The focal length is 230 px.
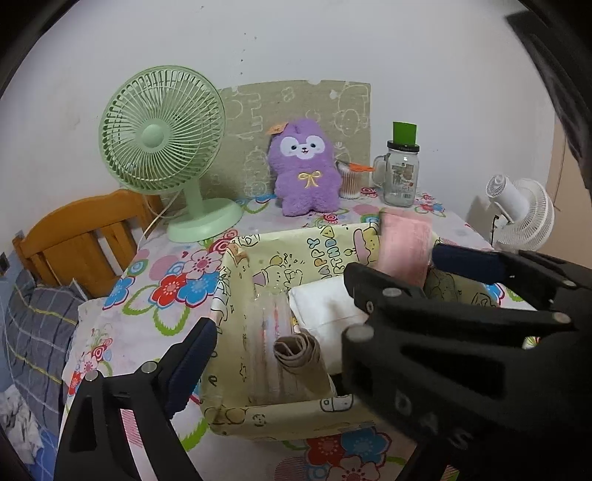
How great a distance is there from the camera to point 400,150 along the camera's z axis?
15.48 inches

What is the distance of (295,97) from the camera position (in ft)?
1.398

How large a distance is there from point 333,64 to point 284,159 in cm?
28.0

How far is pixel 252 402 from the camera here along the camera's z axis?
12.5 cm

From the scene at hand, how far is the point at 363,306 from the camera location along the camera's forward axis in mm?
90

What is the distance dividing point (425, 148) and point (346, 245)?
537 mm

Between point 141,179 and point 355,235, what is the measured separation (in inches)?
12.71

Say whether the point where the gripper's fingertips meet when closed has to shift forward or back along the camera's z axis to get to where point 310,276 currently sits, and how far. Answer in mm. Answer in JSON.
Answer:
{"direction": "forward", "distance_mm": 94}

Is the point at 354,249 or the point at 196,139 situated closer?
the point at 354,249

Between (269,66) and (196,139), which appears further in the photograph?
(269,66)

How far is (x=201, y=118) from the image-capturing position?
0.867ft

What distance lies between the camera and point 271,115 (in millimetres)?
447

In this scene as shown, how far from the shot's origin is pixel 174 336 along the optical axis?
0.754ft

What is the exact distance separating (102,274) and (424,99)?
3.797 feet

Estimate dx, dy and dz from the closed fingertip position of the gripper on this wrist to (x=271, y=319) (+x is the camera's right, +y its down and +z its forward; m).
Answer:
(-0.022, 0.014, 0.048)

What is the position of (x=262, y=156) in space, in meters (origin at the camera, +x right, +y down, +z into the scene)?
(-0.085, -0.245, 0.503)

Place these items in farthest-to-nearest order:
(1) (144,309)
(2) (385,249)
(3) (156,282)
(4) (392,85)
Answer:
1. (4) (392,85)
2. (3) (156,282)
3. (1) (144,309)
4. (2) (385,249)

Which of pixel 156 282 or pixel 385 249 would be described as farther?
pixel 156 282

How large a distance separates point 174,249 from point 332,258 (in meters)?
0.315

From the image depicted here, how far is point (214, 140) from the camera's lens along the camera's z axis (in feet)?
0.986

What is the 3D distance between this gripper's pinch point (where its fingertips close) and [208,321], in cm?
5.2

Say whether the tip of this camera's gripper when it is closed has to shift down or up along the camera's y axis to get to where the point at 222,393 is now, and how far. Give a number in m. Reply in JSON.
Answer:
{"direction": "down", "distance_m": 0.033}

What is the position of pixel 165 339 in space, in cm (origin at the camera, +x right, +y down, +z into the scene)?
(-15.7, 9.5, 22.6)

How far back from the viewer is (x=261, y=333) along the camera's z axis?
17.1 centimetres

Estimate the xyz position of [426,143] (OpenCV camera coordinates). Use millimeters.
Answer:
(366, -328, 512)

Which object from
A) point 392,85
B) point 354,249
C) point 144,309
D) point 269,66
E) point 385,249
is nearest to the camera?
point 385,249

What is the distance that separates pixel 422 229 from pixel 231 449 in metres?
0.226
